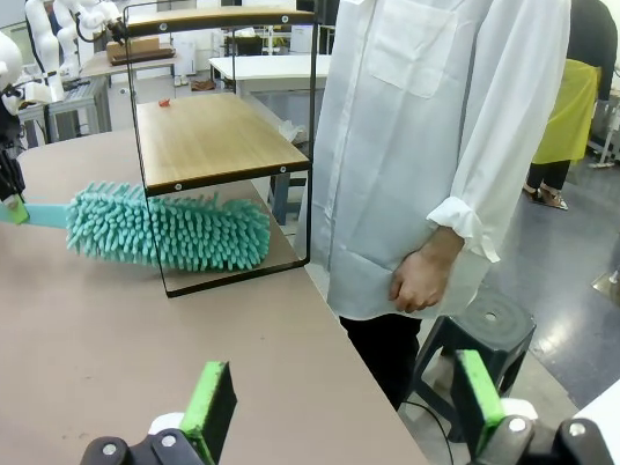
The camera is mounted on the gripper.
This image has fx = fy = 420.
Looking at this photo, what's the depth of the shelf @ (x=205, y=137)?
58.3 cm
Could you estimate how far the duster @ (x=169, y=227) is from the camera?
54.2 cm
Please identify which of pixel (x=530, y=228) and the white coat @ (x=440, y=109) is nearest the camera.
the white coat @ (x=440, y=109)
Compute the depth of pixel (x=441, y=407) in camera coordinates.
124.3 cm
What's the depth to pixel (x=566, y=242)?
224.3 cm
